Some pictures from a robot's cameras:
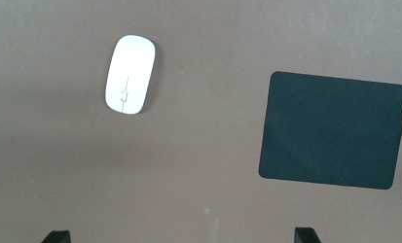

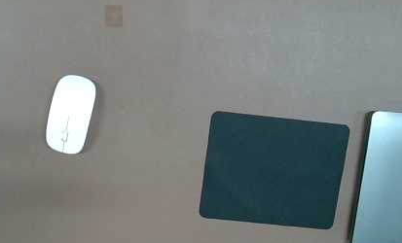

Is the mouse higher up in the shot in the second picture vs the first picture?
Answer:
no
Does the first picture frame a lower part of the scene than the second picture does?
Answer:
yes
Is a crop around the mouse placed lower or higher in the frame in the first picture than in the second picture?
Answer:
higher
